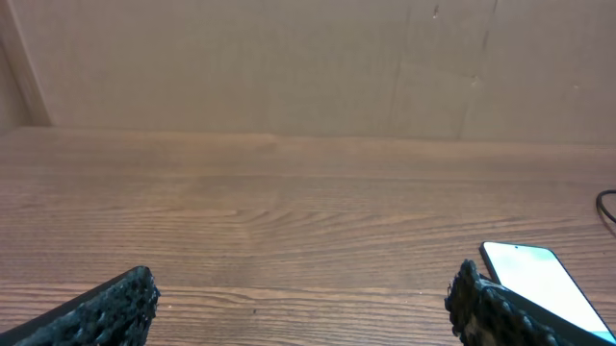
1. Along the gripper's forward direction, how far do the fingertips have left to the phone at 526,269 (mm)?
About 174 mm along the axis.
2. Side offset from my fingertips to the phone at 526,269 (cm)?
22.6 cm right, approximately.
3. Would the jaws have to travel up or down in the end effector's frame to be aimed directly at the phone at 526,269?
Go down.
